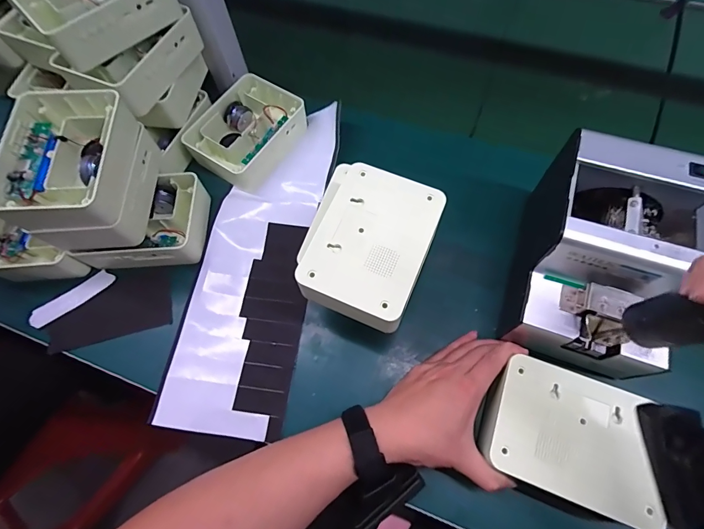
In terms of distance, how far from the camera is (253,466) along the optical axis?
0.330 metres

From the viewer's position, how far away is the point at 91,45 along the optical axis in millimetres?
388

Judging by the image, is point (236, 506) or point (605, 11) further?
point (605, 11)

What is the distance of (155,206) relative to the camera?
0.475m

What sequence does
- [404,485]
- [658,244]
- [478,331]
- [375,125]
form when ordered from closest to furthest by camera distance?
[658,244] < [404,485] < [478,331] < [375,125]

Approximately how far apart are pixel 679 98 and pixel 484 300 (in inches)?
17.07

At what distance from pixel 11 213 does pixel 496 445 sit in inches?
19.04

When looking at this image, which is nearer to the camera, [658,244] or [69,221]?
[658,244]

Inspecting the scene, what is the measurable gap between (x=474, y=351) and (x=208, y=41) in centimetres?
49.7

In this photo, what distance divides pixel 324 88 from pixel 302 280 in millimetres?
400

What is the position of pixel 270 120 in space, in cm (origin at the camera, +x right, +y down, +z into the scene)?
(-10.9, -19.3, 50.4)

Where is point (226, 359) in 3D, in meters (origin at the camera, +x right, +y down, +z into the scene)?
(-0.137, 0.103, 0.428)

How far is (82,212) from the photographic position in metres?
0.360

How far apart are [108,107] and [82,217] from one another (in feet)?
0.419

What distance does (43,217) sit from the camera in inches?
14.14

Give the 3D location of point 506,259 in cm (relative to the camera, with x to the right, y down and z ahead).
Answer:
(18.2, -0.6, 44.9)

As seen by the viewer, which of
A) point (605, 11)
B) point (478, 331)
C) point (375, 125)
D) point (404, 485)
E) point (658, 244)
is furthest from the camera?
point (605, 11)

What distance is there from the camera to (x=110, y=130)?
382mm

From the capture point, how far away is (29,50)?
0.465m

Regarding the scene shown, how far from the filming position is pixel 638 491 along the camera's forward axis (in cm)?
31.6

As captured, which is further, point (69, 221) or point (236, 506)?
point (69, 221)

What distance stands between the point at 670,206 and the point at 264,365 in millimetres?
427

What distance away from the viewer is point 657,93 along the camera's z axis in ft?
1.779
